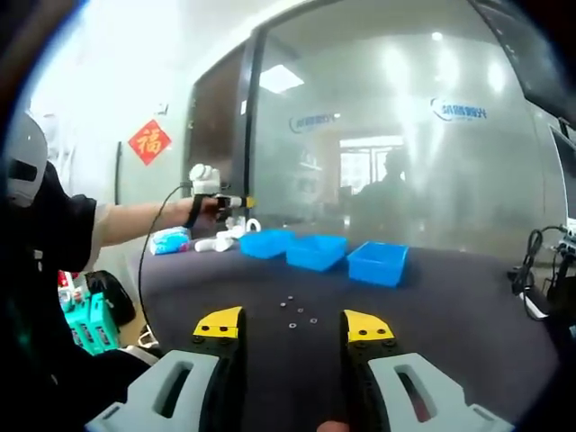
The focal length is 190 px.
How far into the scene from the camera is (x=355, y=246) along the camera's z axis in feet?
2.19

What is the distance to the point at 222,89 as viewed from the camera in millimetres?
1205

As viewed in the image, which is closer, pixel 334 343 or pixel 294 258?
pixel 334 343

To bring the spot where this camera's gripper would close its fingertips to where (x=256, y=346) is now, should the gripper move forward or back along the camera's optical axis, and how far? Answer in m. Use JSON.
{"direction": "forward", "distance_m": 0.066}

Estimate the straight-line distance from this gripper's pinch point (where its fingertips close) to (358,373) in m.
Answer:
0.08

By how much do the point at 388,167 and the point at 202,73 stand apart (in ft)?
6.44

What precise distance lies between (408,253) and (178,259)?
0.72m

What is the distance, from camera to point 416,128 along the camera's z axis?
0.54 meters

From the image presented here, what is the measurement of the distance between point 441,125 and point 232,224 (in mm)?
956

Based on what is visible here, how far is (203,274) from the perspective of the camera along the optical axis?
40.3 centimetres

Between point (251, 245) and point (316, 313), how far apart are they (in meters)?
0.33

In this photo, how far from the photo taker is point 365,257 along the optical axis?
0.47 m

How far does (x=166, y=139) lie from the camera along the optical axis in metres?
1.33

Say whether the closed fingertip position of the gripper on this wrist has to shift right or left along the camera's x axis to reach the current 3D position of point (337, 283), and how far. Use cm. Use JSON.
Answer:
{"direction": "right", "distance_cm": 7.3}

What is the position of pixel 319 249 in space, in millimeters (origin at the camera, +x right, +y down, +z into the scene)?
(71, 85, 593)

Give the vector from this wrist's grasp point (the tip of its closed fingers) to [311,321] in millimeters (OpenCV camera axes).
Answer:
(10, 87, 121)

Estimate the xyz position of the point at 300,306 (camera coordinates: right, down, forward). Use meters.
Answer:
(0.005, 0.137, 0.291)

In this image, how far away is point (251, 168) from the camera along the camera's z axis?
3.357 ft

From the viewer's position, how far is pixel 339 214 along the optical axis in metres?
0.77

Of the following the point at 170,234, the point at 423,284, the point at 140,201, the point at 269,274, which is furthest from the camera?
the point at 140,201

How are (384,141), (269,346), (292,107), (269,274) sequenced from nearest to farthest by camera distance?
1. (269,346)
2. (269,274)
3. (384,141)
4. (292,107)

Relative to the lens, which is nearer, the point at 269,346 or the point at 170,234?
the point at 269,346

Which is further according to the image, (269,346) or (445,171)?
(445,171)

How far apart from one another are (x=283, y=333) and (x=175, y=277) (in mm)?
303

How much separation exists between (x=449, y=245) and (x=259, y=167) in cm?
96.4

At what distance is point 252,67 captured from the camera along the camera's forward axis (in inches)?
35.43

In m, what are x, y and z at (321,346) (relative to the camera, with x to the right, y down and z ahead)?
(0.029, 0.150, 0.194)
